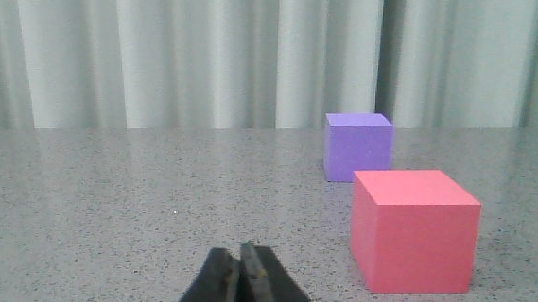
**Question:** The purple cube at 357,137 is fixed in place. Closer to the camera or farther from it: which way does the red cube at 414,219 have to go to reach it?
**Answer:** farther

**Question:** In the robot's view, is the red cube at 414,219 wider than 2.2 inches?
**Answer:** yes

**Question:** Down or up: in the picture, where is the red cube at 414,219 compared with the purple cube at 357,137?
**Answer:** down

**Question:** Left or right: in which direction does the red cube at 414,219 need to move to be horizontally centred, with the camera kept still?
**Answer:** left

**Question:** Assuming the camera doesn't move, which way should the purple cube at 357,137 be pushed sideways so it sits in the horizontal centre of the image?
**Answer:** left

